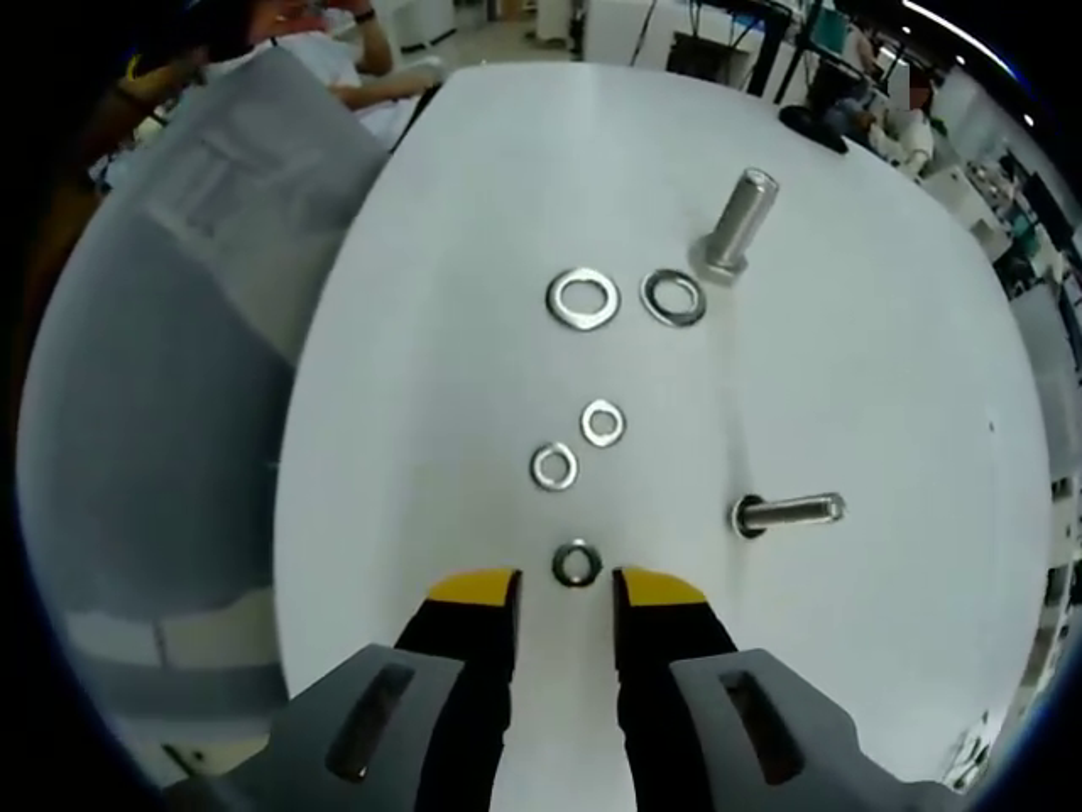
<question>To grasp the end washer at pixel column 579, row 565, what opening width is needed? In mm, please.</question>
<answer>Looks like 19 mm.</answer>
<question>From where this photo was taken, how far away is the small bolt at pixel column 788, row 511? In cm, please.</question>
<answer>About 9.9 cm from the camera.</answer>
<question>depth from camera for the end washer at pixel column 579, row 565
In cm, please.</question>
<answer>That's 12.8 cm.</answer>
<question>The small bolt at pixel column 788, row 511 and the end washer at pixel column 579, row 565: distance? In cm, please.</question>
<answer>They're about 8.0 cm apart.</answer>
